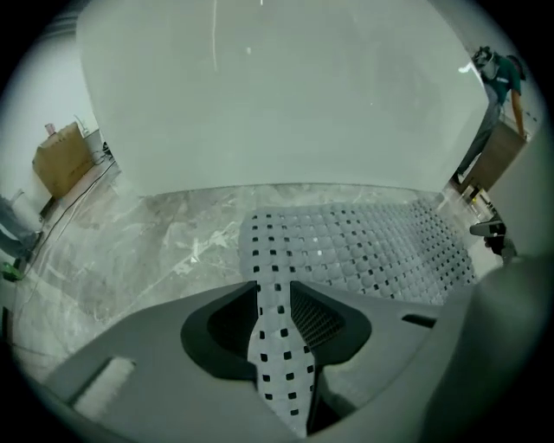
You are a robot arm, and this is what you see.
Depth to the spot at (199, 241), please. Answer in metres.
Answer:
About 0.214 m from the camera.
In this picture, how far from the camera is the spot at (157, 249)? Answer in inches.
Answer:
It's 7.9 in away.
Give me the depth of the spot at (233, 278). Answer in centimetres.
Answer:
I'd say 18.6 cm.
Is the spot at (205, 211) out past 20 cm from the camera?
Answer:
yep
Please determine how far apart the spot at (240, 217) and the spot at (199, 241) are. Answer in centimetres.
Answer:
Close to 8.9 cm.
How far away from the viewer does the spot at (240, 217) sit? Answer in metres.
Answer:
Roughly 0.253 m.
